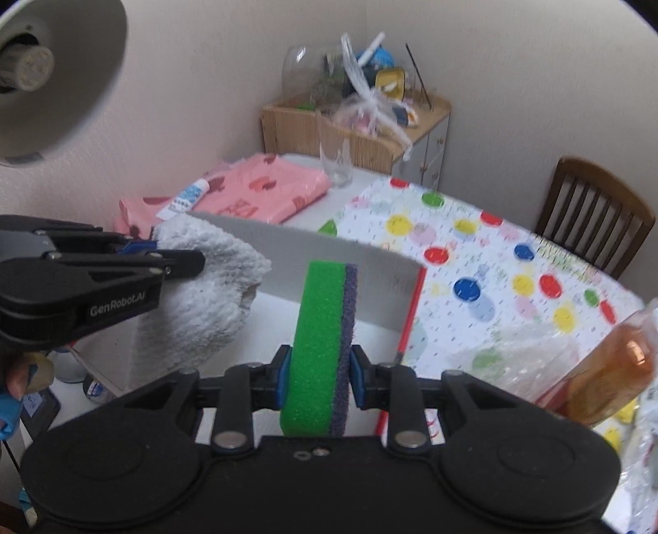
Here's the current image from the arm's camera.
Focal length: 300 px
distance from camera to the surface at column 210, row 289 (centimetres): 20.6
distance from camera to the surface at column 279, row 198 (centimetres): 50.3
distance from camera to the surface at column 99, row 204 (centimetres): 44.3
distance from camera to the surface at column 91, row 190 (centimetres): 41.8
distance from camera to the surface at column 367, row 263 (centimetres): 29.6
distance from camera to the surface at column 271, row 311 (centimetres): 37.2
